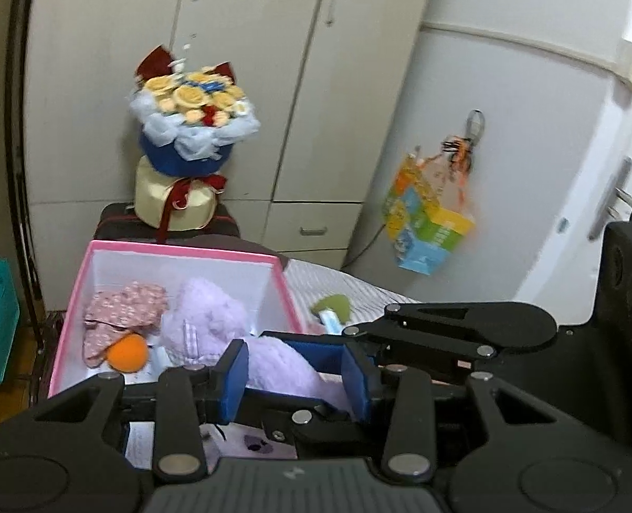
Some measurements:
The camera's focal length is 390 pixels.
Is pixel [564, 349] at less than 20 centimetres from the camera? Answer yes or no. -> yes
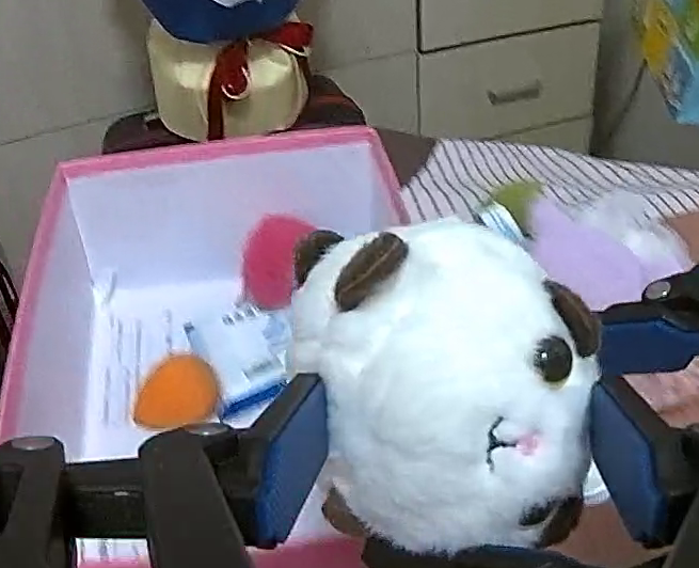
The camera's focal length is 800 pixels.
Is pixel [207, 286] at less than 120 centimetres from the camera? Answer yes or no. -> yes
